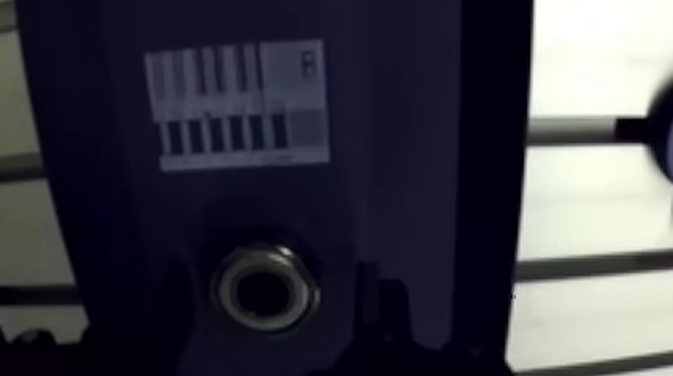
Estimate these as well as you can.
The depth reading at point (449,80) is 16 centimetres.
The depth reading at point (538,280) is 20 centimetres.
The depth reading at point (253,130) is 17 centimetres.
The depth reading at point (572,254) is 19 centimetres.
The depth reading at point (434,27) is 16 centimetres.
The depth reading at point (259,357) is 20 centimetres.
